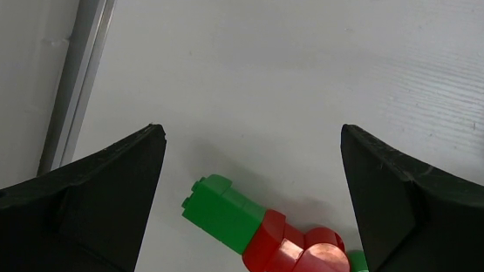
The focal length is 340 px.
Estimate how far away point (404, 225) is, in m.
0.08
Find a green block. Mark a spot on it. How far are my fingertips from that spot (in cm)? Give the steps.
Where the fingertips would meet: at (249, 131), depth ≈ 14.9 cm
Green block: at (219, 209), depth ≈ 27.2 cm
Ahead = object depth − fingertip depth = 27.2 − 14.9 = 12.3 cm
Right of the fingertips ≈ -2.9 cm
Down from the fingertips ≈ 7.6 cm
Total distance = √(ahead² + right² + down²) = √(12.3² + (-2.9)² + 7.6²) = 14.7 cm
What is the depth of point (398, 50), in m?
0.30
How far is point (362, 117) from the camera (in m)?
0.30
